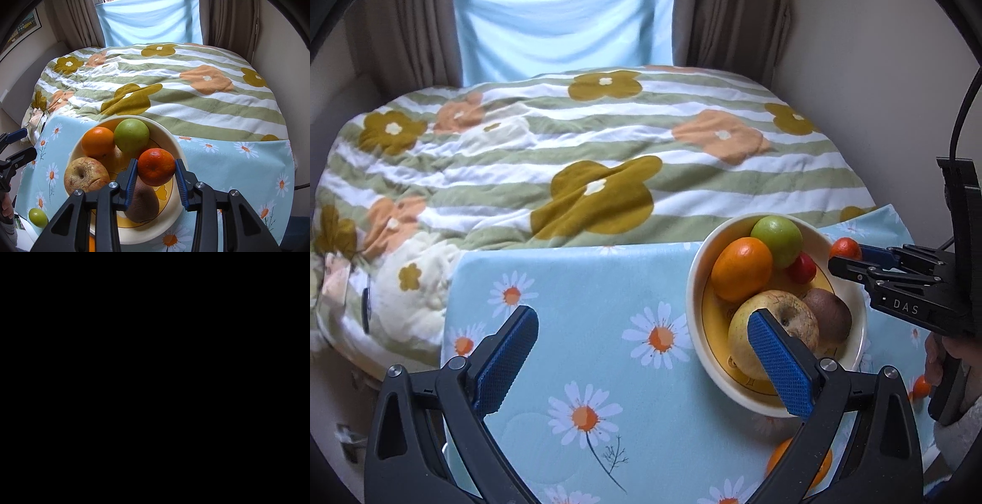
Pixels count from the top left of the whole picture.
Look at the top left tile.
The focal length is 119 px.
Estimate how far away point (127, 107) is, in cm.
48.4
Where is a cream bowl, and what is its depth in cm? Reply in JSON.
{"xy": [175, 142], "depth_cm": 16.0}
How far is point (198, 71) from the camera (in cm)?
56.5
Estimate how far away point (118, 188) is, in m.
0.075
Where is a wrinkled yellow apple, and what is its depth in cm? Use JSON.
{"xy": [85, 175], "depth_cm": 12.4}
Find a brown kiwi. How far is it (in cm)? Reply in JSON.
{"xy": [142, 203], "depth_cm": 12.0}
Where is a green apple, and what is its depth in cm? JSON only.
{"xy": [132, 135], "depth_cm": 15.9}
